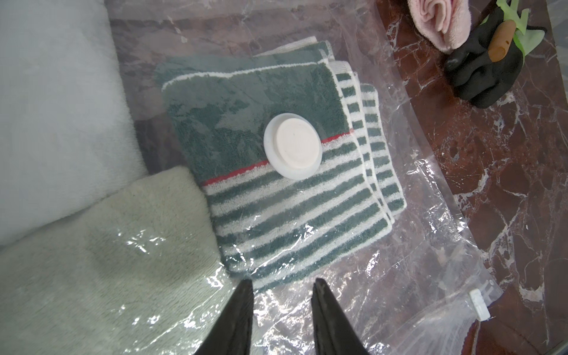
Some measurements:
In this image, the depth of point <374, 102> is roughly 22.1 cm.
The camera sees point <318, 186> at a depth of 16.6 cm.
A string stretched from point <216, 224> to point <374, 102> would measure 20.1 cm.
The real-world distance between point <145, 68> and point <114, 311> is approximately 17.3 cm.
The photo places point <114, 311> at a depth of 11.7 cm.
